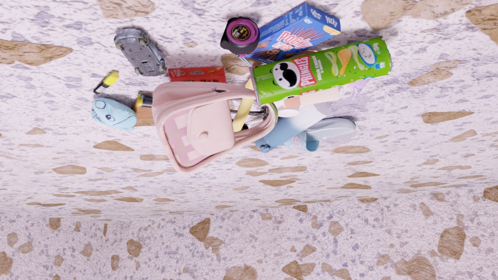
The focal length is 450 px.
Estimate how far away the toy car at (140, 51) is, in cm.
76.1
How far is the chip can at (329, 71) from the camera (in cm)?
76.7
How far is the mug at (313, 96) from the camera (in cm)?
84.4
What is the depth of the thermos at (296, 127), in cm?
105.6
